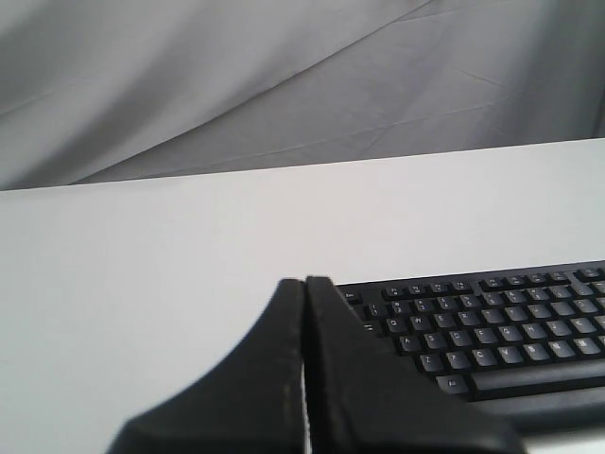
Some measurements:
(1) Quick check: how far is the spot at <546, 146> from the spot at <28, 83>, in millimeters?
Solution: Looks like 841 mm.
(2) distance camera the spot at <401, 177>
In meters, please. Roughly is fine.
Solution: About 0.60 m from the camera.
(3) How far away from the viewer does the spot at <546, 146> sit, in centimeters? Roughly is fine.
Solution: The depth is 67 cm.
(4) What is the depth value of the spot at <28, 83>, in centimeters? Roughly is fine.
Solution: I'd estimate 81 cm.
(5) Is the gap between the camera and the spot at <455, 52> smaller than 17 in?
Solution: No
